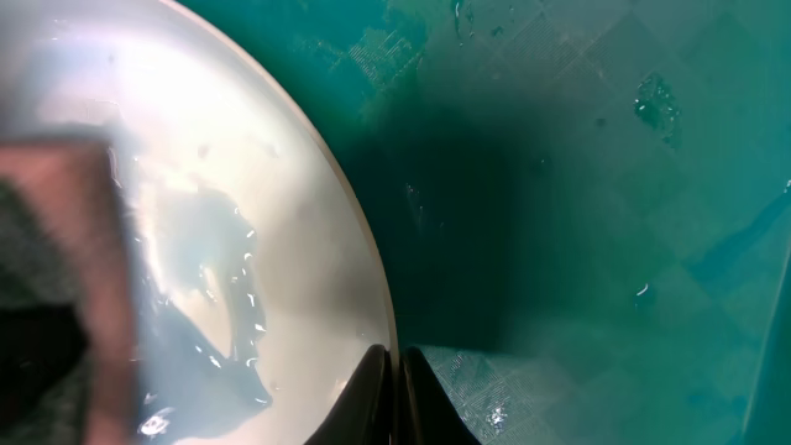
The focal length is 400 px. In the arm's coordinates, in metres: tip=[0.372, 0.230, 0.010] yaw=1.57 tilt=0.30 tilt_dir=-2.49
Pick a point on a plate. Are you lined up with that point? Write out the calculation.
Plate: at (235, 235)
Where the gripper would land: (400, 343)
Gap right in the image ≈ -0.049 m
Gap up in the image ≈ 0.026 m
Image right, in the arm's axes = (cos(yaw), sin(yaw)) = (cos(1.57), sin(1.57)) = (0.001, 1.000)
Image up, in the arm's axes = (-sin(yaw), cos(yaw)) = (-1.000, 0.001)
Move = gap right * image right + gap up * image up = -0.049 * (0.001, 1.000) + 0.026 * (-1.000, 0.001) = (-0.026, -0.049) m
New position = tip + move = (0.372, 0.230) + (-0.026, -0.049) = (0.346, 0.181) m
Length of the move = sqrt((-0.026)^2 + (-0.049)^2) = 0.055 m
Lined up (within 0.02 m)? 0.055 >= 0.02, so no
